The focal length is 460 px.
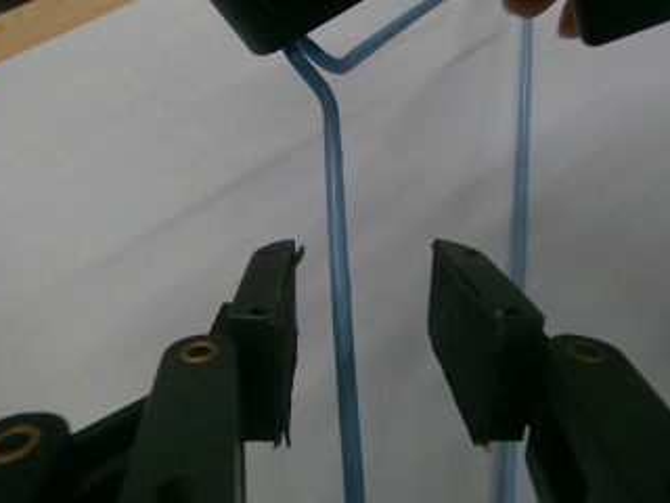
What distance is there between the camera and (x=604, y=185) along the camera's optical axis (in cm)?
19.0

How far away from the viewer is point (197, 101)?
22.9 cm

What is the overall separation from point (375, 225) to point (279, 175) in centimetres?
5.0

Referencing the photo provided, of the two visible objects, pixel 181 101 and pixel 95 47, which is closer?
pixel 181 101

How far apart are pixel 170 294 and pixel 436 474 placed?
11.4cm

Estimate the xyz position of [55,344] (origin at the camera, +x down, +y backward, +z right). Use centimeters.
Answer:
(3.5, -16.8, -10.6)

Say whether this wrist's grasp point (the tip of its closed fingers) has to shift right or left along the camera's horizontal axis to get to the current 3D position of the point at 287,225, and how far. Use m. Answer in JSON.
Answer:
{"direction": "left", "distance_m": 0.025}

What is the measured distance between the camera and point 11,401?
0.158 metres

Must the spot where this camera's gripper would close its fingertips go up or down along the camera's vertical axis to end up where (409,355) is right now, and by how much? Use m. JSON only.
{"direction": "down", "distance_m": 0.029}

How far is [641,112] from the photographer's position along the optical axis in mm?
209

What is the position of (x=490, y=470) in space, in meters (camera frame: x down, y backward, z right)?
(0.067, -0.140, 0.047)

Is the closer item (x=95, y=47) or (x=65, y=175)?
(x=65, y=175)

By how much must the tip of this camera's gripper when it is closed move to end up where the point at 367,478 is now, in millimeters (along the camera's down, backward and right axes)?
(63, -27, 5)

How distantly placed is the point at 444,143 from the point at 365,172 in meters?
0.039

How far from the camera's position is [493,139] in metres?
0.205

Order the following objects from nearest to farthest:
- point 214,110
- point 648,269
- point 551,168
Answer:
point 648,269, point 551,168, point 214,110

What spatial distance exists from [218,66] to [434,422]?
0.204 meters

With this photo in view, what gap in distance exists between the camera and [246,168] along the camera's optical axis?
0.674 ft

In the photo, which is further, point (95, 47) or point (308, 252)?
point (95, 47)

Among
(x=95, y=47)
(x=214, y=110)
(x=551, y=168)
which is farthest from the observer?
(x=95, y=47)

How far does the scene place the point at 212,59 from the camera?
9.63 inches

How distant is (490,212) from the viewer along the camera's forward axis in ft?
0.611

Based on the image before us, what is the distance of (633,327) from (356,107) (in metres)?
0.146

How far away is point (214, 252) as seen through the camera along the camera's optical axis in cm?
18.4

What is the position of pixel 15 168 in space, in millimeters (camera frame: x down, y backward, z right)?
(-40, -214, -156)

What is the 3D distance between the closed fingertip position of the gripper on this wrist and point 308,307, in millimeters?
59

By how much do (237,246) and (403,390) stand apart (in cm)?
8.6
